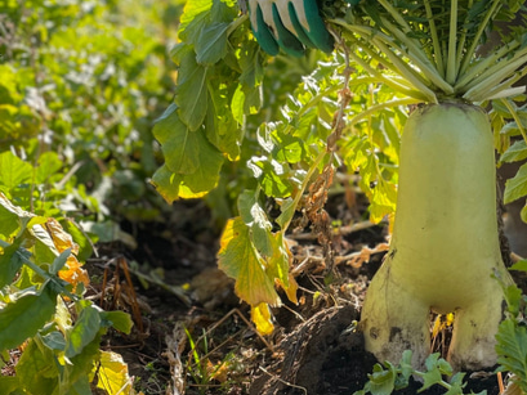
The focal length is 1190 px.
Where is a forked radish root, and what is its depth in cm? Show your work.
Location: (441, 242)
Opposite edges: (423, 363), (454, 103)
Size in pixels = √((454 - 423)² + (363 - 103)²) = 262 px
Physical size ≈ 26.3 cm
Depth = focal length × physical size / size in pixels = 1190 × 26.3 / 262 = 119.5 cm
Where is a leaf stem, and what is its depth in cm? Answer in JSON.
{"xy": [452, 4], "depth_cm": 117.3}
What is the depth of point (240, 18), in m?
1.266
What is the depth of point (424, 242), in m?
1.185
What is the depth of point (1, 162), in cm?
113.3
